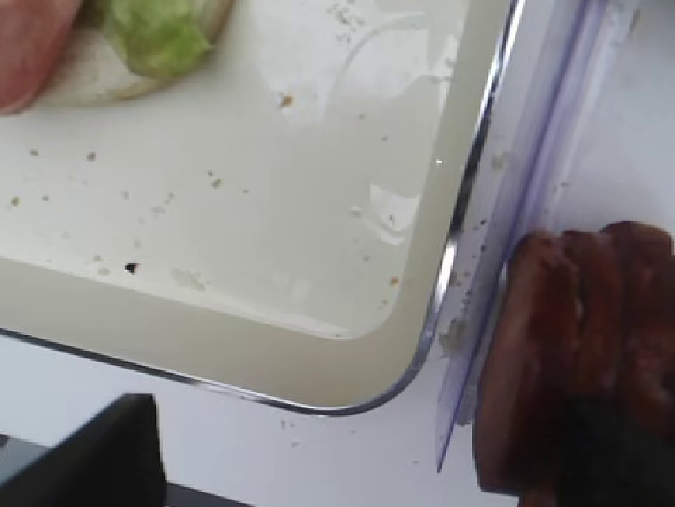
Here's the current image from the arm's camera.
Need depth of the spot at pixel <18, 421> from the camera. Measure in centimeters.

approx. 23.9 centimeters

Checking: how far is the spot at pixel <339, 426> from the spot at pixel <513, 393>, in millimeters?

approx. 93 millimeters

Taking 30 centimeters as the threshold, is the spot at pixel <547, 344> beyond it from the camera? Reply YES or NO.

NO

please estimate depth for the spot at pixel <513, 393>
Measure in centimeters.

approx. 13.4 centimeters

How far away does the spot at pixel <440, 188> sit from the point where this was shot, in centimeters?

approx. 18.1 centimeters

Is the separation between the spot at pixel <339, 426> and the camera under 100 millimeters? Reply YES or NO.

NO

